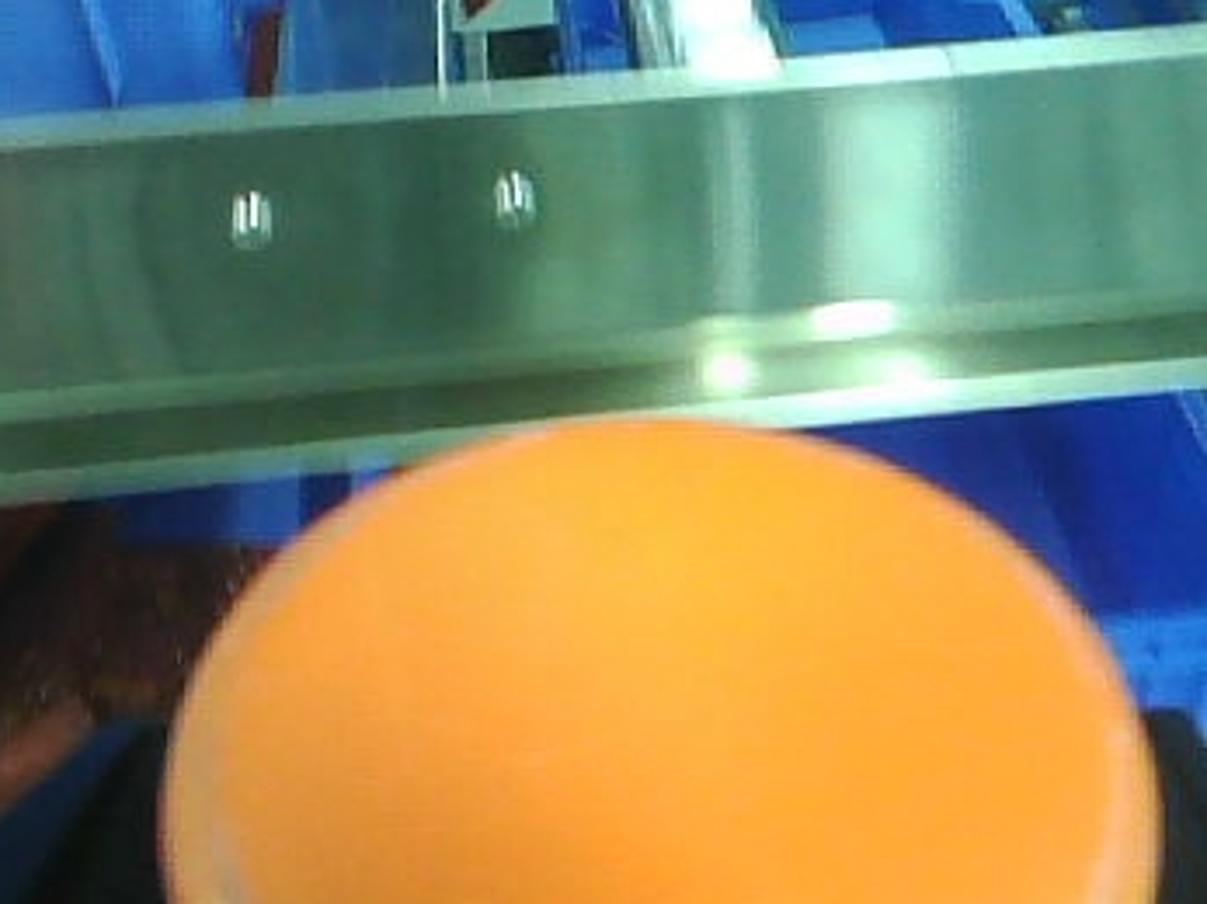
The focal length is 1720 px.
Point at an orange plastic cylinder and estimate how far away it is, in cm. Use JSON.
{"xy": [662, 822], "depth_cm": 7.7}
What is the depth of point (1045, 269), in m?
0.41
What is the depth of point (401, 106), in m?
0.36
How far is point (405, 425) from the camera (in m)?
0.40
